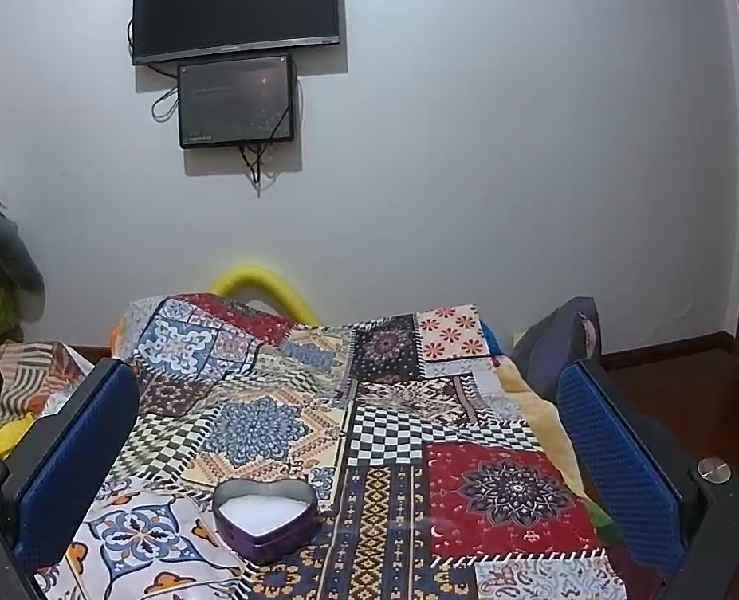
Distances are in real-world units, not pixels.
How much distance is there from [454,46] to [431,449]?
138.3 cm

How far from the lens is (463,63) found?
4.904ft

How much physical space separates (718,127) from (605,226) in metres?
0.718

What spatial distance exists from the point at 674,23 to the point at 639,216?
80.7 centimetres

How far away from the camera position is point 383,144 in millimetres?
1571

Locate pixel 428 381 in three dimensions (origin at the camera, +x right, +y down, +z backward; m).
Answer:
(0.106, 0.148, -0.881)

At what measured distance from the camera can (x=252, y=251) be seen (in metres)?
1.665

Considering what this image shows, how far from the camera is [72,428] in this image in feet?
0.273

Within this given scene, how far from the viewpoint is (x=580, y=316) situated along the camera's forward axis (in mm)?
1532

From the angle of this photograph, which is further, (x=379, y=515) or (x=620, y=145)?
(x=620, y=145)

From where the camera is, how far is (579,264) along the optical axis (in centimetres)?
173.4

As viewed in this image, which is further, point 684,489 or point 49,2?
point 49,2

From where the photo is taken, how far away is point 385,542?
16.19 inches

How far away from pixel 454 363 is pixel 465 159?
3.009 feet

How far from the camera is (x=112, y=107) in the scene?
1482 mm

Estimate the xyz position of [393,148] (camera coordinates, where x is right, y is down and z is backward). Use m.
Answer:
(0.082, -0.499, -1.577)

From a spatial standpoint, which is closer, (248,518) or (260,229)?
(248,518)

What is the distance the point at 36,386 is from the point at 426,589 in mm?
1099

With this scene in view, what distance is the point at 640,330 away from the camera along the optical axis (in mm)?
1845

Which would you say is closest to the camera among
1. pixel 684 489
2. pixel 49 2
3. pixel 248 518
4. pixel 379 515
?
pixel 684 489

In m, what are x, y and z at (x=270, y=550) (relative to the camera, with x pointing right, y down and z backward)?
(-0.082, 0.222, -0.386)

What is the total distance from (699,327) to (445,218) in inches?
52.24

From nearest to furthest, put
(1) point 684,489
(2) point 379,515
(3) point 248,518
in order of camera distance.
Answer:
(1) point 684,489 → (3) point 248,518 → (2) point 379,515
